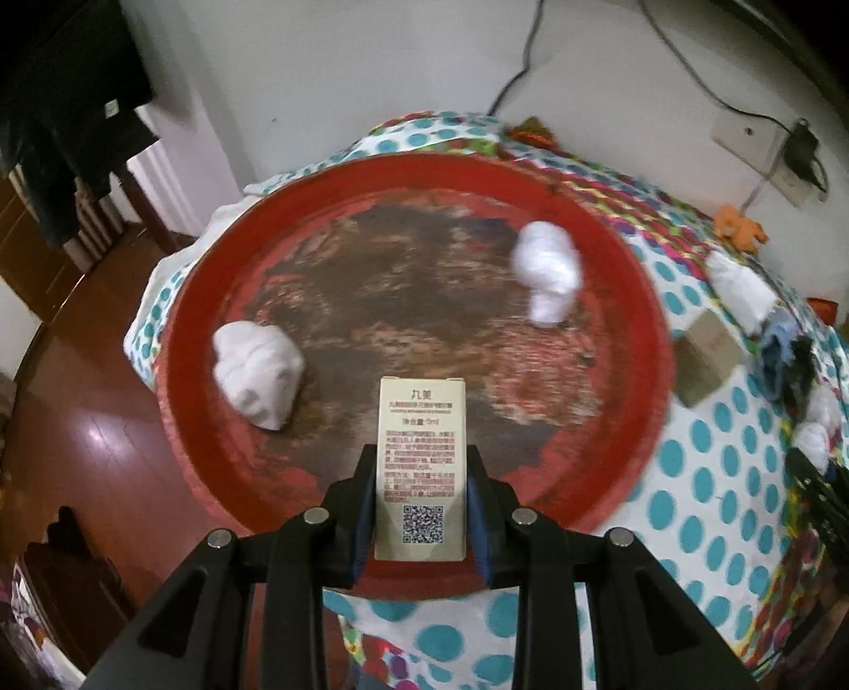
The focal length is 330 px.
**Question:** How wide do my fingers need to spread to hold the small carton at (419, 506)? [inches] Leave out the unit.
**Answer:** 1.1

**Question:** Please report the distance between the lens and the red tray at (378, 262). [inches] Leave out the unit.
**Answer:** 9.1

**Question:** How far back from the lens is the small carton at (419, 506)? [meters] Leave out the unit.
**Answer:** 0.094

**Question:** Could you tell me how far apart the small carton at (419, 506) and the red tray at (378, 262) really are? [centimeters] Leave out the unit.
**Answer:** 18.6

